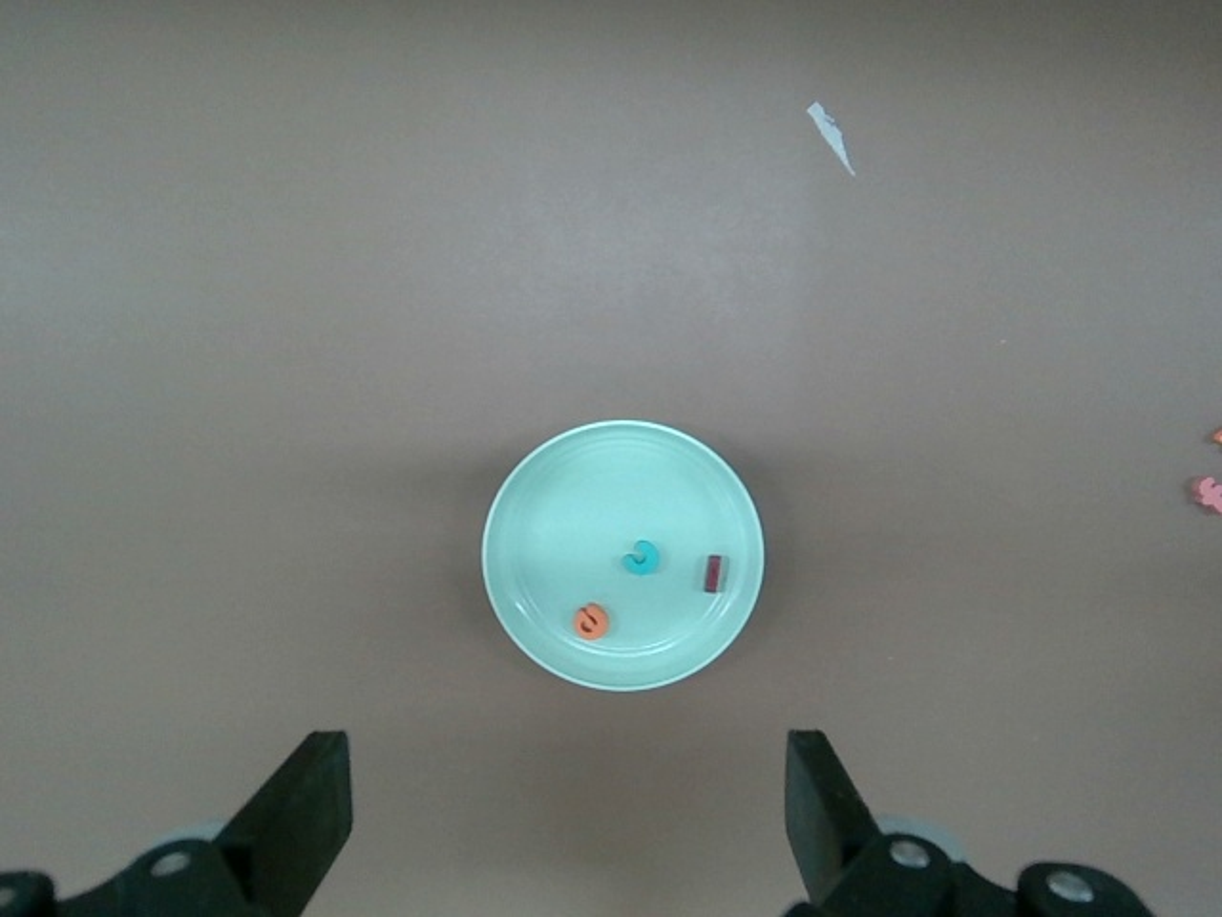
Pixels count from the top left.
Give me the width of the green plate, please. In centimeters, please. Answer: 19.6
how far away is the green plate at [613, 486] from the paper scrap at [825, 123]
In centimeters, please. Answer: 28.6
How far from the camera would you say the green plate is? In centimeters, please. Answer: 53.3
